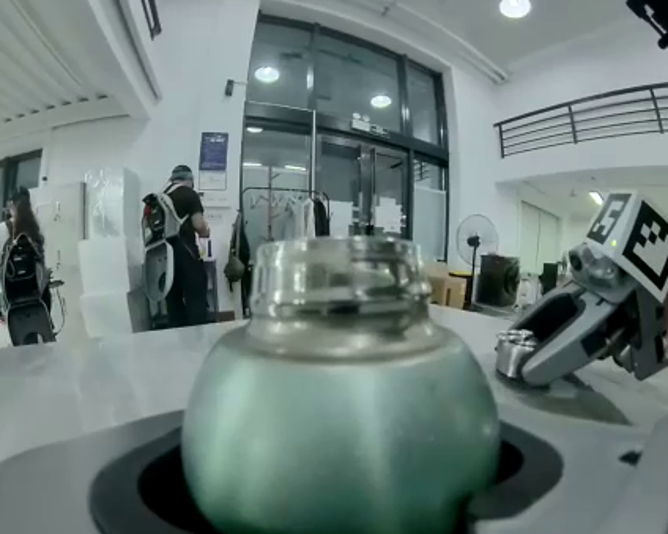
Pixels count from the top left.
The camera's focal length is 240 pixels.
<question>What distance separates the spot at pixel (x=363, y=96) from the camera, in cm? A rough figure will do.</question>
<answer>I'd say 353 cm.</answer>
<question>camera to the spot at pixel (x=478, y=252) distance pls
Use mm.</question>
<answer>Around 3823 mm.</answer>
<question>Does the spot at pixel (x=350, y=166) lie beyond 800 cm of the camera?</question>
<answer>No</answer>
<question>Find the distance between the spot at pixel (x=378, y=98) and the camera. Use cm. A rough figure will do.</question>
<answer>Its depth is about 367 cm.</answer>
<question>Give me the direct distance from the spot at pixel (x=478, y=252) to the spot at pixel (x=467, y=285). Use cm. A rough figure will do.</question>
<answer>roughly 68 cm</answer>
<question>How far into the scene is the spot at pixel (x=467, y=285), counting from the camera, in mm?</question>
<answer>It's about 3645 mm away.</answer>
